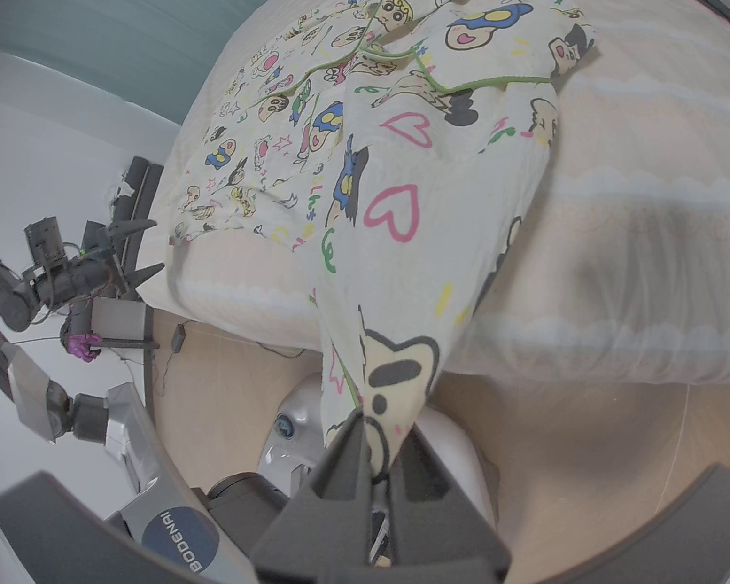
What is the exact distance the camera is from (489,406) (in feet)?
1.55

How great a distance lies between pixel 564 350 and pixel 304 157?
22.5cm

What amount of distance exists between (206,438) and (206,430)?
0.210ft

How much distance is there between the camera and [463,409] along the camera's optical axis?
0.50 metres

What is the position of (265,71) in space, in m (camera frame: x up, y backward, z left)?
(0.387, -0.315, 0.181)

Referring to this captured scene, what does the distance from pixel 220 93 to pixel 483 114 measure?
0.72 m

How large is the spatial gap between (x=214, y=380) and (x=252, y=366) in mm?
369

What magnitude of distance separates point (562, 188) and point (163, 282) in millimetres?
613

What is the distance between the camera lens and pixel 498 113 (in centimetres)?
8.5

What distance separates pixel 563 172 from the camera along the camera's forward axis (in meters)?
0.09

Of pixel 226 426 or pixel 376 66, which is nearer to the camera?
pixel 376 66

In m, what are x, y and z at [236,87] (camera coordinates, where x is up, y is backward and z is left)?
(0.425, -0.376, 0.275)

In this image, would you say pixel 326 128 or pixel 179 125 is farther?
pixel 179 125

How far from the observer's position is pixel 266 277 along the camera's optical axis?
209 mm

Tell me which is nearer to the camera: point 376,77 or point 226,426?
point 376,77

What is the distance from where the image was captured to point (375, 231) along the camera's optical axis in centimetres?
7.7

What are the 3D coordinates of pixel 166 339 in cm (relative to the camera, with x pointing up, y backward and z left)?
(-38.5, -156.8, 154.8)

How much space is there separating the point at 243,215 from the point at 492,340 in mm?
244

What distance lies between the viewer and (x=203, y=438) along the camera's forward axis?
3.712 ft

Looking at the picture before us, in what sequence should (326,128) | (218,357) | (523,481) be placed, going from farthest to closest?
(218,357) → (523,481) → (326,128)

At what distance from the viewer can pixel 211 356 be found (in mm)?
1104

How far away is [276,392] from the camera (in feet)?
2.69

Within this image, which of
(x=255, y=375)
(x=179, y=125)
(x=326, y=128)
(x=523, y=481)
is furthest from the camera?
(x=179, y=125)
